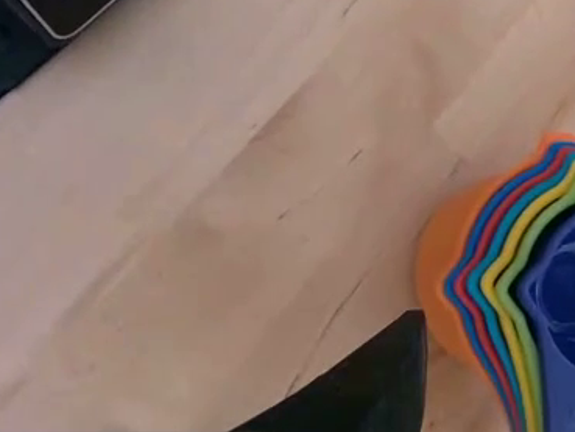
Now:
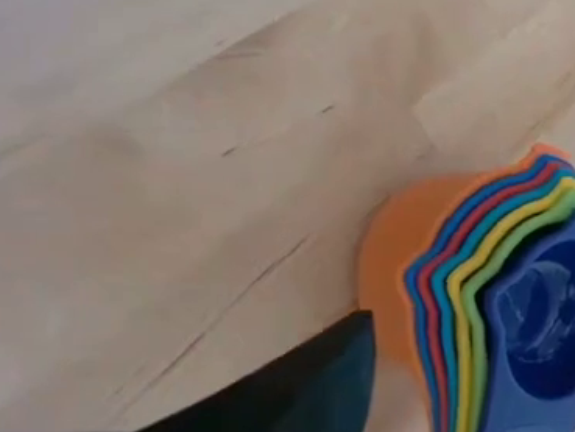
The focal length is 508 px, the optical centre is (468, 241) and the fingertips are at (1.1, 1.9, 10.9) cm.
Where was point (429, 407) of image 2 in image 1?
[500, 402]
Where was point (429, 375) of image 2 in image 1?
[490, 372]
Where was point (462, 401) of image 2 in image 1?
[523, 391]
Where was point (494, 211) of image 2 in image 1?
[513, 208]
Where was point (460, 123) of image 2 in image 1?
[482, 131]
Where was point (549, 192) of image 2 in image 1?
[563, 177]
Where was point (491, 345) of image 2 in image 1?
[536, 334]
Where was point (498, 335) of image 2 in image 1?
[538, 324]
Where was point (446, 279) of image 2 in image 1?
[479, 283]
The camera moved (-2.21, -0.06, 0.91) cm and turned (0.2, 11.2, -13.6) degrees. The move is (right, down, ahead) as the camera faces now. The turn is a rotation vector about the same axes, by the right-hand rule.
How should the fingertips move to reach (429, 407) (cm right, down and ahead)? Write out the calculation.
Same point in image 1: (500, 402)
Lens distortion: small
With the camera's turn undone = (500, 402) rotated by (-0.2, -11.2, 13.6) degrees = (361, 397)
Shift in x = 361 - 429 = -68 px
Pixels from centre = 361 - 468 = -107 px
Depth = (focal length * move right - pixels from centre * move ahead) / shift = (508 * (-2.21) - (-107) * 0.91) / (-68) = (-1122.68 - (-97.37)) / (-68) = -1025.31 / (-68) = 15.1 cm
Right of the camera = (x - centre x) * depth / focal length = (429 - 468) * 15.1 / 508 = -1.2 cm
Down from the camera = (y - centre y) * depth / focal length = (407 - 241) * 15.1 / 508 = 4.9 cm
From the fingertips = (right, down, depth) - fingertips = (-1.2, 4.9, 15.1) - (1.1, 1.9, 10.9) = (-2.3, 3.0, 4.2) cm
Between the fingers? no
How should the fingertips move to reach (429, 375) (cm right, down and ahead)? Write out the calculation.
Same point in image 1: (490, 372)
Lens distortion: small
With the camera's turn undone = (490, 372) rotated by (-0.2, -11.2, 13.6) degrees = (359, 366)
Shift in x = 359 - 429 = -70 px
Pixels from centre = 359 - 468 = -109 px
Depth = (focal length * move right - pixels from centre * move ahead) / shift = (508 * (-2.21) - (-109) * 0.91) / (-70) = (-1122.68 - (-99.19)) / (-70) = -1023.49 / (-70) = 14.6 cm
Right of the camera = (x - centre x) * depth / focal length = (429 - 468) * 14.6 / 508 = -1.1 cm
Down from the camera = (y - centre y) * depth / focal length = (375 - 241) * 14.6 / 508 = 3.9 cm
From the fingertips = (right, down, depth) - fingertips = (-1.1, 3.9, 14.6) - (1.1, 1.9, 10.9) = (-2.2, 2.0, 3.7) cm
Between the fingers? no
